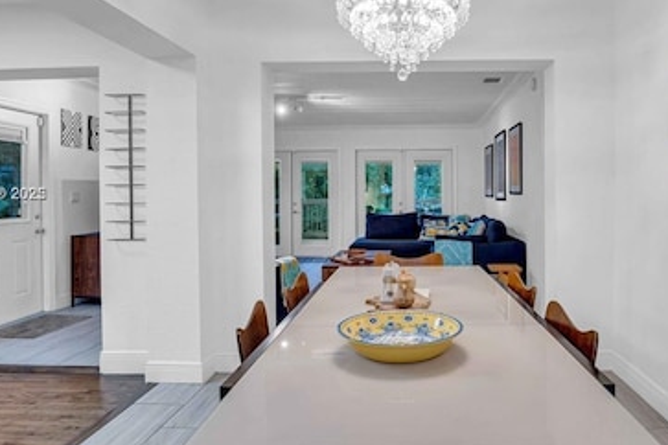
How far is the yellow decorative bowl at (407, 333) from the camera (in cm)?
147.3
